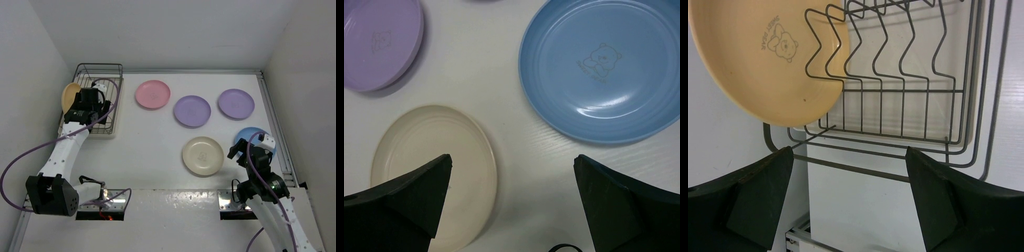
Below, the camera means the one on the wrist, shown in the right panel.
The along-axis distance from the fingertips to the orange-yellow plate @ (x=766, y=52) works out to one hundred twenty-two millimetres.
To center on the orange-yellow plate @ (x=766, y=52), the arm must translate left.
